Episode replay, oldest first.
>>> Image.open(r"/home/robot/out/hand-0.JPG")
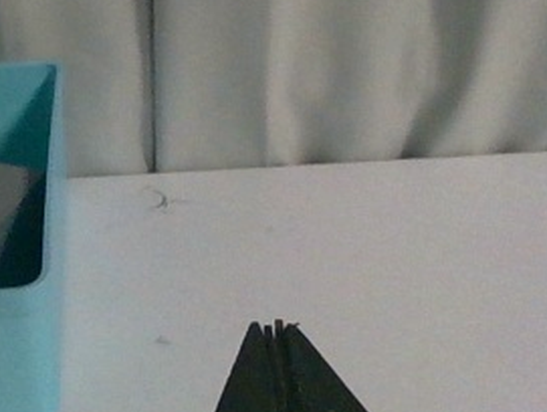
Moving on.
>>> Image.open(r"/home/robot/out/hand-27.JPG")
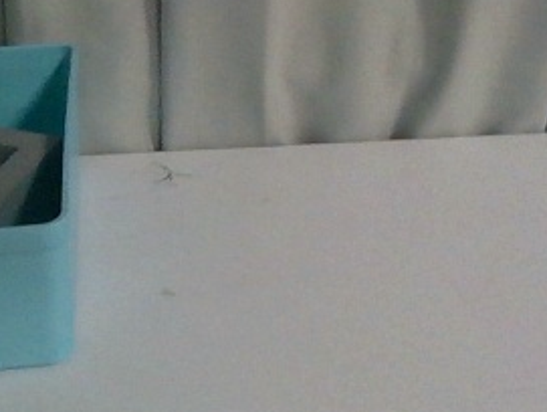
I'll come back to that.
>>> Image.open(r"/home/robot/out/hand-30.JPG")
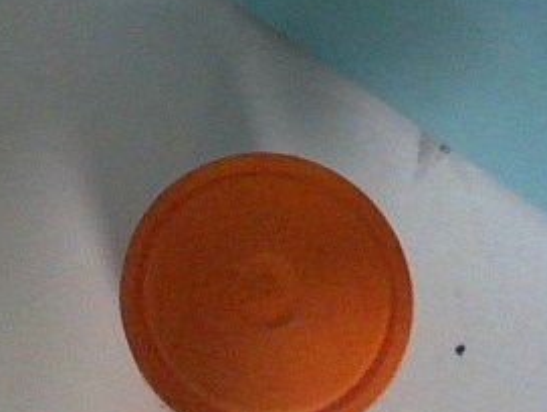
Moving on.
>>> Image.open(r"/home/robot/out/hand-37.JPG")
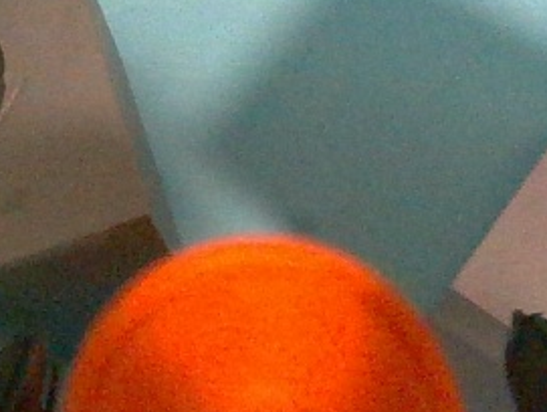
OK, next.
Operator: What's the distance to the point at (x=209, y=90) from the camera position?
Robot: 25.0 centimetres
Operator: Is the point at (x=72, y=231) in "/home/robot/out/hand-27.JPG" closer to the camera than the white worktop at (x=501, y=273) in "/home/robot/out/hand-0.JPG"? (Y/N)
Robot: Y
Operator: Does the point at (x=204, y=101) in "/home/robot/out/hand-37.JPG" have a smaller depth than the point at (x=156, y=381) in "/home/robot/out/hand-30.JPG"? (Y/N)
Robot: N
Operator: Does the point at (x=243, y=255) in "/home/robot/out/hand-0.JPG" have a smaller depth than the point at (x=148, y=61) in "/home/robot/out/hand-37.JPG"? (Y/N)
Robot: N
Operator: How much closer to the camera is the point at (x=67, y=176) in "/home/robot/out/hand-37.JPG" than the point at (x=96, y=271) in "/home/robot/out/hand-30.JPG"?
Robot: 5.3 centimetres
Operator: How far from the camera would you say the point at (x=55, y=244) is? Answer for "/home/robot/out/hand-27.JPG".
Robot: 39.9 centimetres
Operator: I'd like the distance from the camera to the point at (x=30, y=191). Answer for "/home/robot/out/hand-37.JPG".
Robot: 15.0 centimetres
